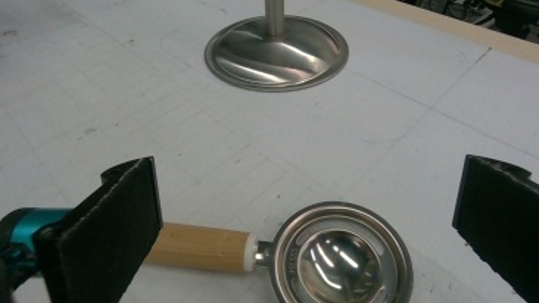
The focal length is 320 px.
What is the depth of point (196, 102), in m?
0.28
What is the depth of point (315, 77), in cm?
29.1
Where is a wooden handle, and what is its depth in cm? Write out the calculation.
Location: (195, 247)
Edge pixels: (199, 268), (204, 227)
Size in pixels = sqrt((204 - 199)**2 + (268 - 227)**2) = 41 px
True size ~ 2.1 cm
Distance from the camera = focal length * true size / size in pixels = 320 * 2.1 / 41 = 16.4 cm
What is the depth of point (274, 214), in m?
0.20
